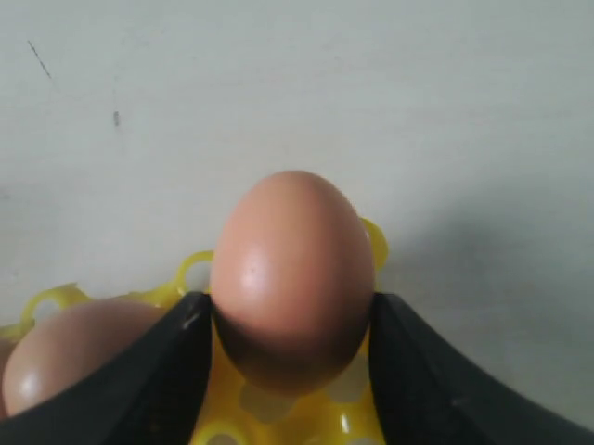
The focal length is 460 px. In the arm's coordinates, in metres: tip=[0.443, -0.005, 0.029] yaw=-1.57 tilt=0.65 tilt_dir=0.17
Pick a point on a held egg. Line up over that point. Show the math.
Held egg: pixel (292, 251)
Spot straight below the gripper: (293, 324)
Gap right in the image ≈ 0.002 m
Gap up in the image ≈ 0.015 m
Image right, in the arm's axes = (cos(yaw), sin(yaw)) = (cos(-1.57), sin(-1.57)) = (0.001, -1.000)
Image up, in the arm's axes = (-sin(yaw), cos(yaw)) = (1.000, 0.001)
Move = gap right * image right + gap up * image up = 0.002 * (0.001, -1.000) + 0.015 * (1.000, 0.001) = (0.015, -0.002) m
Goal = tip + move = (0.443, -0.005) + (0.015, -0.002) = (0.458, -0.007) m
Length of the move = sqrt(0.015^2 + (-0.002)^2) = 0.015 m
Lined up to begin with (within 0.02 m)? 0.015 < 0.02, so yes
